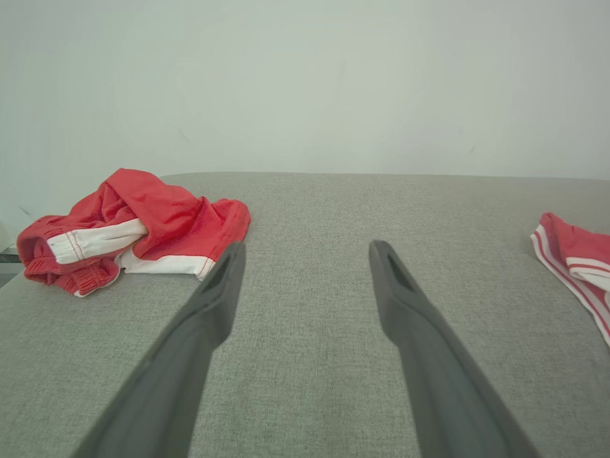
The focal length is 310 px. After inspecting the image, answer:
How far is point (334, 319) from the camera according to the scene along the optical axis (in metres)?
0.23

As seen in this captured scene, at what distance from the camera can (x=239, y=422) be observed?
17.6 centimetres

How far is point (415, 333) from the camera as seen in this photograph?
7.8 cm

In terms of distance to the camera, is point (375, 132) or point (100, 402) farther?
point (375, 132)

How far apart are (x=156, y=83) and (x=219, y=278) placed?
0.64 meters

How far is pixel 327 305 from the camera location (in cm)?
23.9

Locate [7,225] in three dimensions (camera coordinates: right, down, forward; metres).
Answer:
(-0.785, -0.010, 0.795)

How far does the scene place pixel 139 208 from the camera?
0.953ft

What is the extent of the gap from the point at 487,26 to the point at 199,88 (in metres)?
0.52

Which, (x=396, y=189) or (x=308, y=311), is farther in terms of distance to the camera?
(x=396, y=189)

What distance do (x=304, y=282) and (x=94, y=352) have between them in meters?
0.16

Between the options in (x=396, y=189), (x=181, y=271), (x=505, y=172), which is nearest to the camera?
(x=181, y=271)

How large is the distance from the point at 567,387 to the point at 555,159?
23.47 inches

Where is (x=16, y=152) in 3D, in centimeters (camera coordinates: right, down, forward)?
(-65.5, -17.5, 69.2)

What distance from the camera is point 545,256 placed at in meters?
0.27

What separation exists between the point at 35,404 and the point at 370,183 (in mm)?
404

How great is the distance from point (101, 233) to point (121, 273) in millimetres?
49

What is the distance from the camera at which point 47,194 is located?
0.74 m

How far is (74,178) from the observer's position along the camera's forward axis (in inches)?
28.09

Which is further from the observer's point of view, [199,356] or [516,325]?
[516,325]

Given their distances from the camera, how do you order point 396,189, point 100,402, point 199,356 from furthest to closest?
1. point 396,189
2. point 100,402
3. point 199,356

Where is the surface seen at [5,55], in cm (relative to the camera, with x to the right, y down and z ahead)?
(-58.8, -34.4, 59.4)

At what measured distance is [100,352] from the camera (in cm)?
21.5
